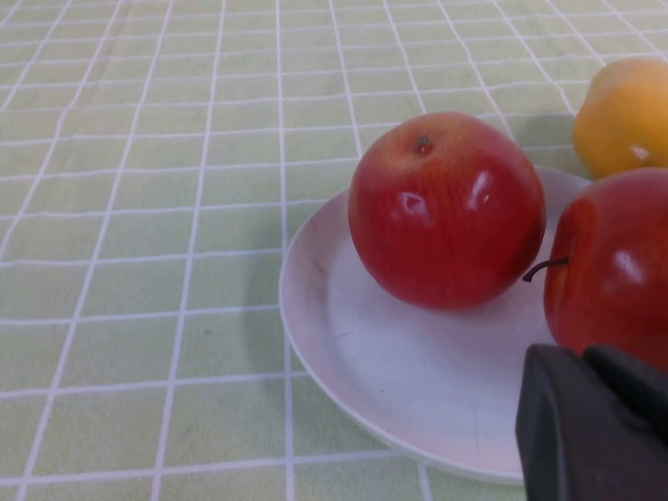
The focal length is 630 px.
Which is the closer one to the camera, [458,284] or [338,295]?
[458,284]

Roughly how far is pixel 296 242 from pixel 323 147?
114mm

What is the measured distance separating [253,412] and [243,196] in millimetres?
146

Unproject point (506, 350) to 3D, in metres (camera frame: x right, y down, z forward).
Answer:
(0.074, 0.038, 0.264)

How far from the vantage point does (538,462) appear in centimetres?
10.1

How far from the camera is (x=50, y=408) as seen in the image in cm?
25.4

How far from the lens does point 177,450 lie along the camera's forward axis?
0.782ft

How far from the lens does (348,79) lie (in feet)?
1.505

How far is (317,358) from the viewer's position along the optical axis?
254 mm

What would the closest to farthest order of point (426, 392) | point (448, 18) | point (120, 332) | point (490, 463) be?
point (490, 463) < point (426, 392) < point (120, 332) < point (448, 18)

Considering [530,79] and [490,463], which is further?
[530,79]

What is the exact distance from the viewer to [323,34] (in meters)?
0.519

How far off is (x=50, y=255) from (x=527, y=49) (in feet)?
1.214

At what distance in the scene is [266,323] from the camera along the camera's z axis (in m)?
0.285

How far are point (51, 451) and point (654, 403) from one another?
22.0 centimetres

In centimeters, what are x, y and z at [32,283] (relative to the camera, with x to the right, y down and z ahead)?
(-14.4, 1.2, 30.9)

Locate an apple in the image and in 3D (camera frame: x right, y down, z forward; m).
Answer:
[615,270], at (0.090, 0.004, 0.201)

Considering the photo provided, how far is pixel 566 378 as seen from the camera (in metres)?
0.096
